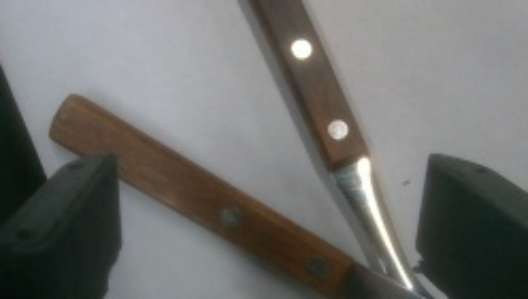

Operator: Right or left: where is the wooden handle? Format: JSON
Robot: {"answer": "left"}
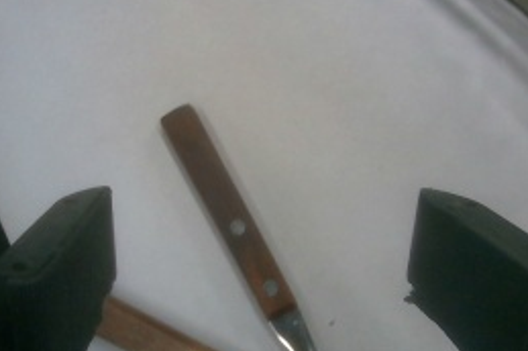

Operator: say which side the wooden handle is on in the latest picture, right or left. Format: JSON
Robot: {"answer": "left"}
